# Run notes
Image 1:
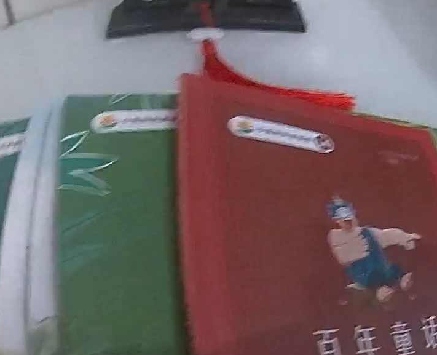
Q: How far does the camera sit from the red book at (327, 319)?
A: 137 mm.
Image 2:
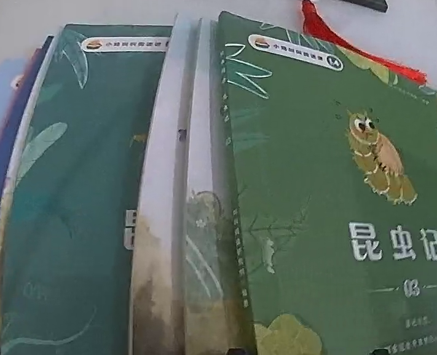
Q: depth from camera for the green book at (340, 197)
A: 157 mm.
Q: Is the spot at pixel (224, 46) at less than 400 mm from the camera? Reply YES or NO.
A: YES.
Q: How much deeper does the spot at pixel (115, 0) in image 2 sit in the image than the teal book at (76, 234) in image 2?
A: 126 mm.
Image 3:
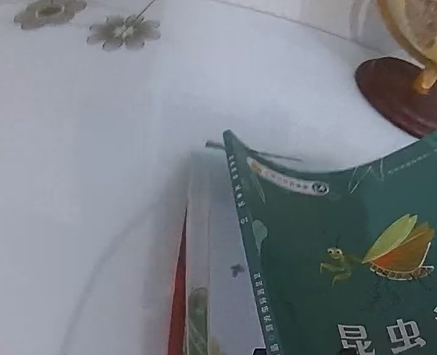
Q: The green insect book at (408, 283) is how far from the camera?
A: 150 mm.
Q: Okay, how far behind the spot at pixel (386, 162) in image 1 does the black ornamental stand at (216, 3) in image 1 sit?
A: 84 mm.
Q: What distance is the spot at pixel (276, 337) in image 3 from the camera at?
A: 112 mm.
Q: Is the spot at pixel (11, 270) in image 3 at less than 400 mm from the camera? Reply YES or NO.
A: YES.
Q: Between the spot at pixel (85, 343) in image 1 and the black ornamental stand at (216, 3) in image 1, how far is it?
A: 259 mm.
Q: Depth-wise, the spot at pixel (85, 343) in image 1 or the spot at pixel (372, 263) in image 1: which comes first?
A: The spot at pixel (85, 343) in image 1.
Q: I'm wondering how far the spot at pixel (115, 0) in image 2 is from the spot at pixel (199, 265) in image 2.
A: 233 mm.
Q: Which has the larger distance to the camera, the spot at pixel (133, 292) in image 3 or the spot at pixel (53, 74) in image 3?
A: The spot at pixel (53, 74) in image 3.
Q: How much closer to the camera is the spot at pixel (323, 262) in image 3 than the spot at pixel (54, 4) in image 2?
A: 97 mm.
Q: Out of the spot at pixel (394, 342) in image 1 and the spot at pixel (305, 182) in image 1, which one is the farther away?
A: The spot at pixel (305, 182) in image 1.
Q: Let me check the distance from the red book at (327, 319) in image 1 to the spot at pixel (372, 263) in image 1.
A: 39 mm.
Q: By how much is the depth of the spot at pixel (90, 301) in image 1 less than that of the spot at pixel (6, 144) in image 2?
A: 45 mm.
